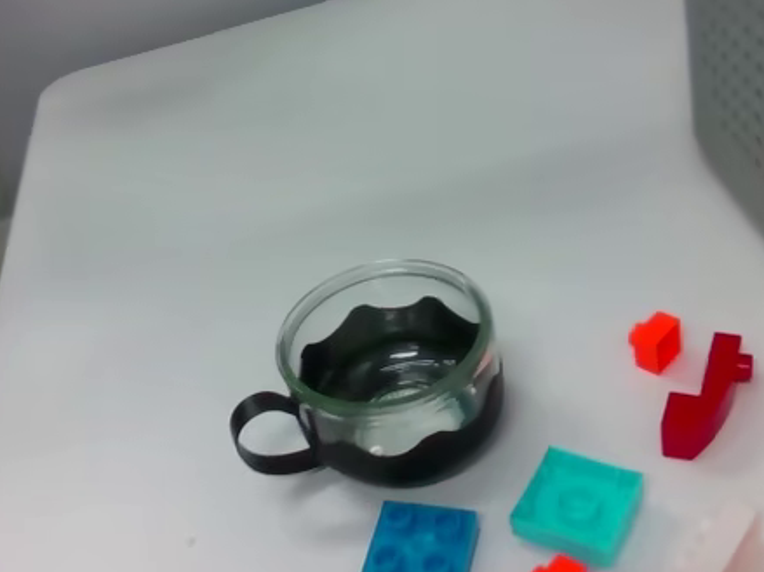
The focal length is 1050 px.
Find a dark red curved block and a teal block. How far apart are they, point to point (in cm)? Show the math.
Dark red curved block: at (695, 419), depth ≈ 34.3 cm
Teal block: at (578, 505), depth ≈ 33.3 cm
Gap in the image plane ≈ 4.7 cm
Depth gap = 34.3 − 33.3 = 1.0 cm
Straight-line distance = √(gap in the image plane² + depth gap²) = √(4.7² + 1.0²) = 4.8 cm
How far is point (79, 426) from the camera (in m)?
0.433
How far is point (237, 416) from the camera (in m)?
0.366
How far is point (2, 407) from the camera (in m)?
0.453
